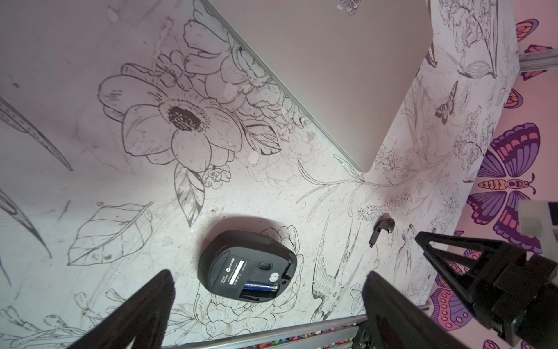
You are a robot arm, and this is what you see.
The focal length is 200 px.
[request] Along the approach axis only, how far from the fingertips to the mouse? Answer in m. Roughly is fine.
[reply] 0.06m
[request] Operator check: the mouse left or right of TCP?
[reply] left
